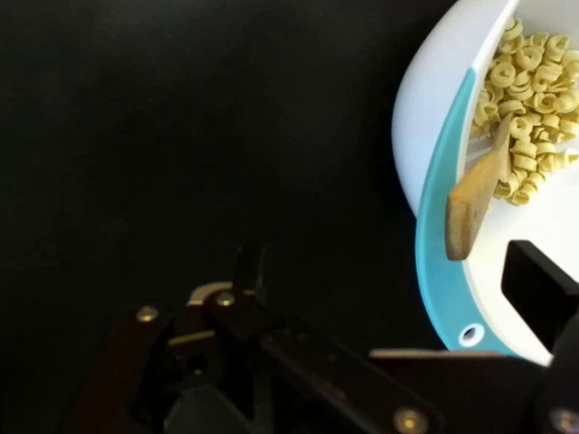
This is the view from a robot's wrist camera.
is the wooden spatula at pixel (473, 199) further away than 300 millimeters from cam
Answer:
no
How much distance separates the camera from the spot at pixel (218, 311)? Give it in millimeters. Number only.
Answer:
112
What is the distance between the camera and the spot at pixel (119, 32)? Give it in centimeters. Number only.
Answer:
27.7
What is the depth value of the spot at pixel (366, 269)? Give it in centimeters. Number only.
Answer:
39.0
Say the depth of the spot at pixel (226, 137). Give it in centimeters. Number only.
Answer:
31.5
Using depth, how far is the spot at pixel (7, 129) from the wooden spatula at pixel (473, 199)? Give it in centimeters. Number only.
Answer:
26.2
